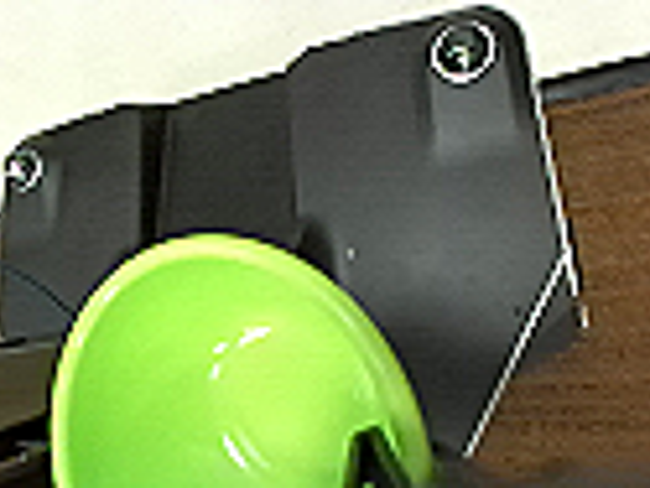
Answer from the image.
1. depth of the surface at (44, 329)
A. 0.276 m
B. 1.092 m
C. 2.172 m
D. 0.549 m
D. 0.549 m
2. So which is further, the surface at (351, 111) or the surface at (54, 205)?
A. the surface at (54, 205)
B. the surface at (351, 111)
A. the surface at (54, 205)
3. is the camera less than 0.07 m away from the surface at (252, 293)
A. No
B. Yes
A. No
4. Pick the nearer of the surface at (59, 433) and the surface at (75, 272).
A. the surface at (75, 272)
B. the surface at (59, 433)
B. the surface at (59, 433)
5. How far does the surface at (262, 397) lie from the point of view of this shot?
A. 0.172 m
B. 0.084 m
A. 0.172 m
